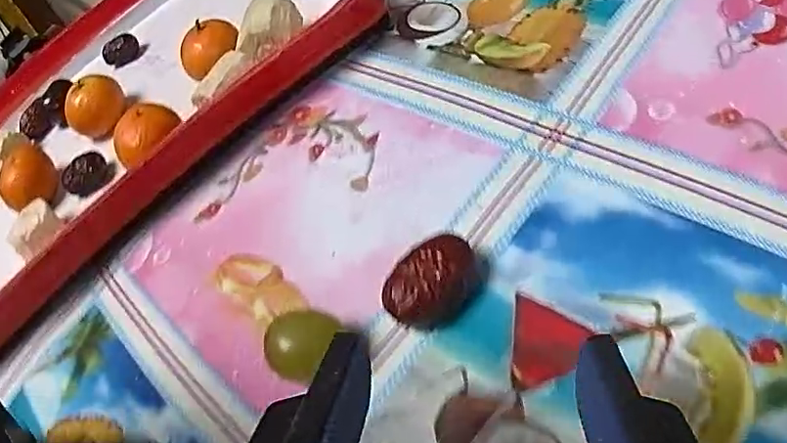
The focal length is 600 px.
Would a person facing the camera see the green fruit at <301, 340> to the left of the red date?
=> no
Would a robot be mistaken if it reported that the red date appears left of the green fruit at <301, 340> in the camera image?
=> yes
